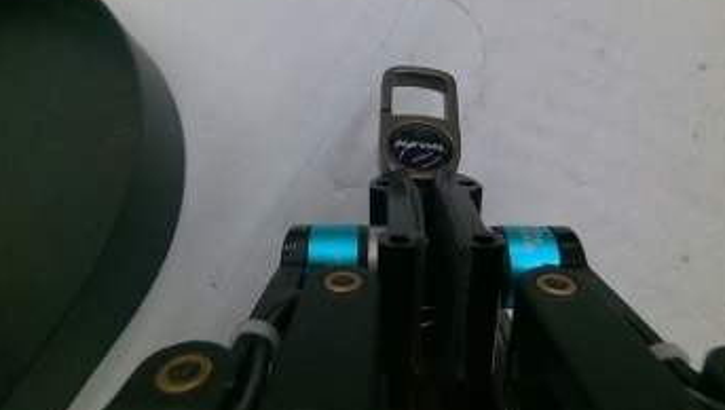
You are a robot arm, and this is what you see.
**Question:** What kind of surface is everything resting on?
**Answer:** It's a plain whitish surface with a few faint marks.

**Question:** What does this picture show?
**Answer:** A black robotic gripper with bright blue cylindrical parts is at a small metal key tag on a pale surface, with a large dark rounded object off to the left.

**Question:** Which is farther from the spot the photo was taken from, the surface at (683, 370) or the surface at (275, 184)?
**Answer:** surface at (275, 184)

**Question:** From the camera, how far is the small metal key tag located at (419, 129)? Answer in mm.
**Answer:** 117

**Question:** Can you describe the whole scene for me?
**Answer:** The view looks along a black gripper with brass-coloured rings at its joints and a shiny blue cylinder on each side. Just beyond its fingertips is a metal tag with a rectangular opening and a round dark emblem, lying on a whitish surface. A big dark object with a curved edge fills the left side.

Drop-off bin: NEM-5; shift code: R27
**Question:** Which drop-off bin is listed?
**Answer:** The drop-off bin listed is NEM-5.

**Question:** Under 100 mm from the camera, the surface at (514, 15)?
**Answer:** no

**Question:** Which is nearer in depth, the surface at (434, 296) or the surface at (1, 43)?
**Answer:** surface at (434, 296)

